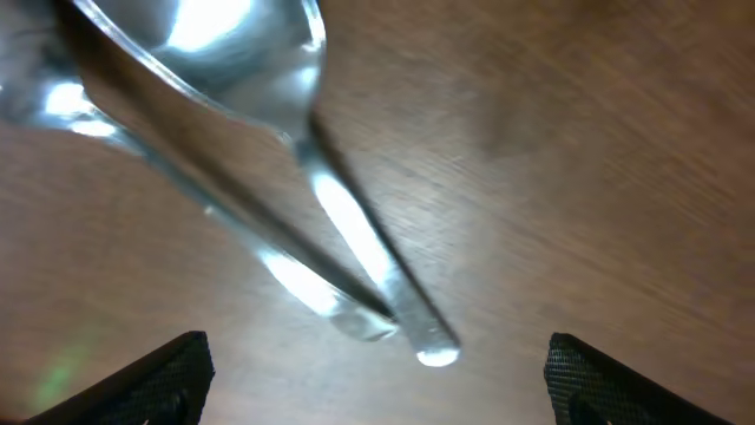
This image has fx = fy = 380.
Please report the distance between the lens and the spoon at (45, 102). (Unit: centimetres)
about 9.7 cm

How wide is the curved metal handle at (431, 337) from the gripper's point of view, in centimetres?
about 1.2 cm

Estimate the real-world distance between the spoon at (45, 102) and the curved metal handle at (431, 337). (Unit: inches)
about 5.9 in

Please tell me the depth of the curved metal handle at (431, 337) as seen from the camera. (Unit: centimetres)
about 16.2 cm

